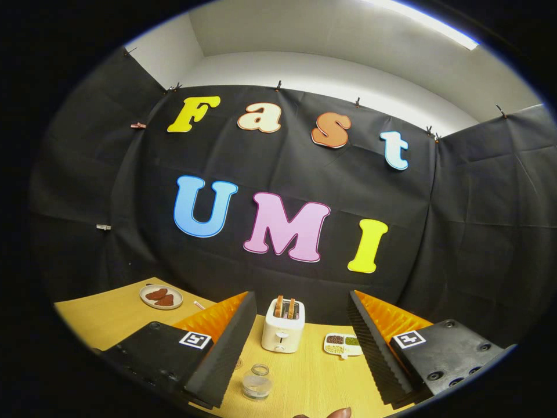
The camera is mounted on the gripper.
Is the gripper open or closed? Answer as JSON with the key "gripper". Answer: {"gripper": "open"}
What's the depth of the white toaster at (x=282, y=332) in this frame in centimeters? Format: JSON Answer: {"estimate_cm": 42.5}
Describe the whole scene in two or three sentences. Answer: A wide-angle view shows a light wooden table with several kitchen items on it, in front of a black cloth backdrop with large colourful letters reading "Fast UMI". Two gripper fingers with orange parts and black-and-white markers reach in from the left and right. A white wall and a ceiling light are visible above the cloth.
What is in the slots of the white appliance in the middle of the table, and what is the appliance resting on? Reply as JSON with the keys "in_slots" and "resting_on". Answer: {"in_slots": "brown slices that look like bread", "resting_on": "wooden table"}
